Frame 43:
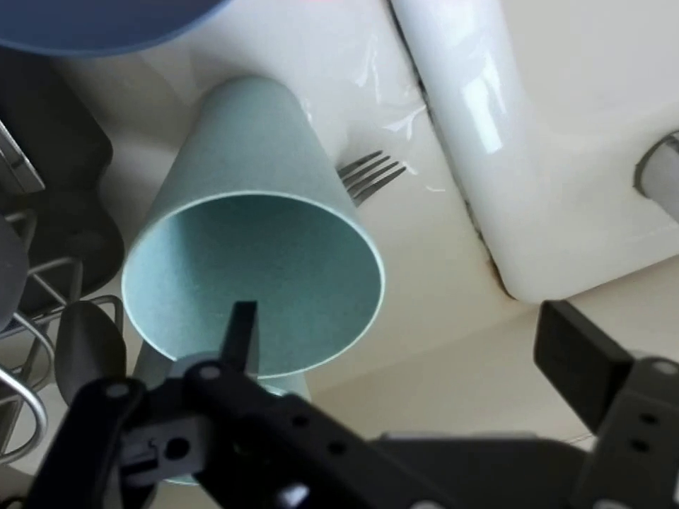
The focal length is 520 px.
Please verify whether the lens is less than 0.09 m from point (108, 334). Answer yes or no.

no

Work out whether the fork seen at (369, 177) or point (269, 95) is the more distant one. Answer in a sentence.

Given the fork seen at (369, 177) and point (269, 95), the farther one from the lens is the fork seen at (369, 177).

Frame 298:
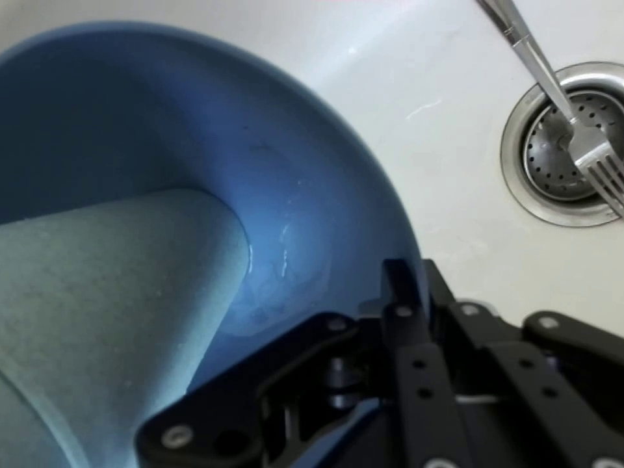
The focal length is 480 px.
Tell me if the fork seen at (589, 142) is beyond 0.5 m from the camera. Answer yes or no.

no

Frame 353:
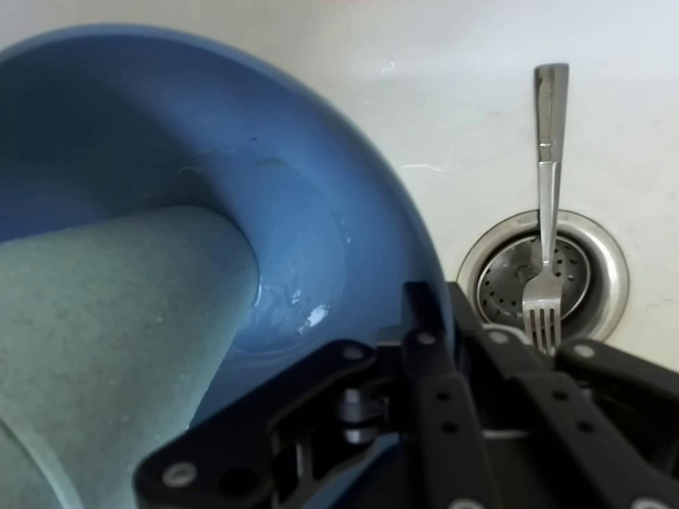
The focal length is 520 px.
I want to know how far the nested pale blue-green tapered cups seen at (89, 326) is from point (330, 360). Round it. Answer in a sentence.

From the nested pale blue-green tapered cups seen at (89, 326) to point (330, 360) it is 0.05 m.

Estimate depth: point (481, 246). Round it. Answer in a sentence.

The camera depth at point (481, 246) is 0.35 m.

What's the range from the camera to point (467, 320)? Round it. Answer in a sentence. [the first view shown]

By my estimate, point (467, 320) is 0.40 m from the camera.

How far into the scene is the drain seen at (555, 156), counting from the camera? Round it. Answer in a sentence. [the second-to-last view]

Looking through the camera, the drain seen at (555, 156) is about 0.35 m away.

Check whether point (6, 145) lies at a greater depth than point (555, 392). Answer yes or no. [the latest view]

yes

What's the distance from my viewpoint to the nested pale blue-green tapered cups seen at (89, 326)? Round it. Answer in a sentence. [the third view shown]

The camera sees the nested pale blue-green tapered cups seen at (89, 326) at a depth of 0.12 m.

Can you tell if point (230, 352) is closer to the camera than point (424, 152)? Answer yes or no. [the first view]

yes

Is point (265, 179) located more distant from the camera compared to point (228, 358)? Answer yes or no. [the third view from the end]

yes

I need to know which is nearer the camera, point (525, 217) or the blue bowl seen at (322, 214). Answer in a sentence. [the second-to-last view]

Of point (525, 217) and the blue bowl seen at (322, 214), the shallower in depth is the blue bowl seen at (322, 214).

